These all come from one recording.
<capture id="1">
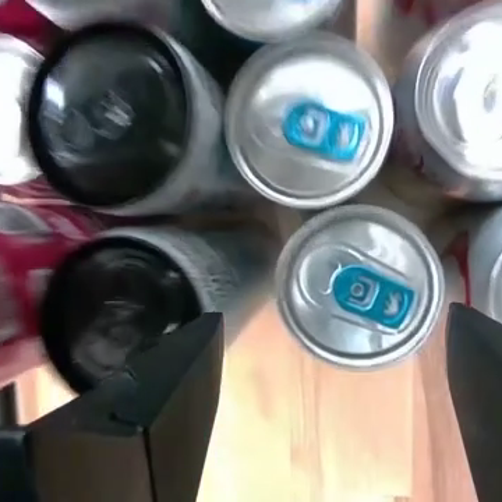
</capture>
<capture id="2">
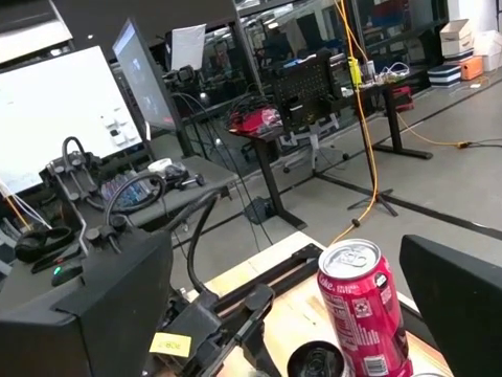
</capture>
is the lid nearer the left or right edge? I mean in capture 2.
Right.
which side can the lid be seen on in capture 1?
Right.
